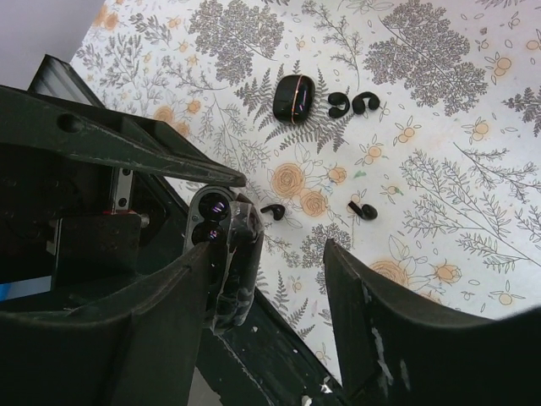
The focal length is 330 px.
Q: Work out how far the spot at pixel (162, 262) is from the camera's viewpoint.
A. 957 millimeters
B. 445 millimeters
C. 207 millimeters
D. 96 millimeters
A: B
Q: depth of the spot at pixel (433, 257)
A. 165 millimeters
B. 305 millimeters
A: B
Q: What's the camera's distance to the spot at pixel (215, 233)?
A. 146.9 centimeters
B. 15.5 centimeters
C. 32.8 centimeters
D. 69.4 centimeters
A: B
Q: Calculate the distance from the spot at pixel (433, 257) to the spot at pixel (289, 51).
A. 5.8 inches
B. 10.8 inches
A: B
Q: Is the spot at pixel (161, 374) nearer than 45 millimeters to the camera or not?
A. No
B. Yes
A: A
